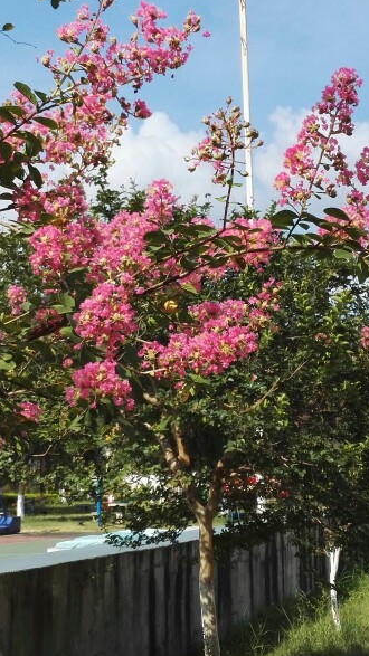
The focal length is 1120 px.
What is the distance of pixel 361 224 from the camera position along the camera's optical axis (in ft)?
13.5

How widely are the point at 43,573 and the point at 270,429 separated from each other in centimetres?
189

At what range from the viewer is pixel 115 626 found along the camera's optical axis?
8.76 m

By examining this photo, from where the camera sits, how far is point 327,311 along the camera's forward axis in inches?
289

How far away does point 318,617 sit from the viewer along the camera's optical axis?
41.5 ft

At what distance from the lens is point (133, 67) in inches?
161

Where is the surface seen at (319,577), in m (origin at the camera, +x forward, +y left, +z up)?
(9.29, -1.11, -2.04)

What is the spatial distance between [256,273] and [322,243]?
3.67m

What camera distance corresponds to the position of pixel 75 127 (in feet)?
12.7

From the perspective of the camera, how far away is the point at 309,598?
14.2 meters

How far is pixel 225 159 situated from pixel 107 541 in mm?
4301

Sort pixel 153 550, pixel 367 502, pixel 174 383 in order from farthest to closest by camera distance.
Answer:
pixel 153 550, pixel 367 502, pixel 174 383

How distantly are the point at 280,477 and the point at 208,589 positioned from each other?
1.12 meters

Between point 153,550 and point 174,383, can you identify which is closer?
point 174,383

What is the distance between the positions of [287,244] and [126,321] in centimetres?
54

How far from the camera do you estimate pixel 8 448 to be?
21.1 feet

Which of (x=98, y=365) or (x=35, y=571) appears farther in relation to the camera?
(x=35, y=571)

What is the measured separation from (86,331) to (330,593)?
357 inches

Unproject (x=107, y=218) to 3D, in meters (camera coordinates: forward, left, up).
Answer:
(7.37, 0.50, 0.72)

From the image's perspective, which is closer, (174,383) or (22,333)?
(22,333)

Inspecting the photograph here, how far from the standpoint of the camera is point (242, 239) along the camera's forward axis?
3375 mm

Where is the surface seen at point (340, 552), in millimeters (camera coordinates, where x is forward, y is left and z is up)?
(10970, -1514, -2176)

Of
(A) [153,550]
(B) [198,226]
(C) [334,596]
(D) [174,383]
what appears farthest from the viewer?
(C) [334,596]
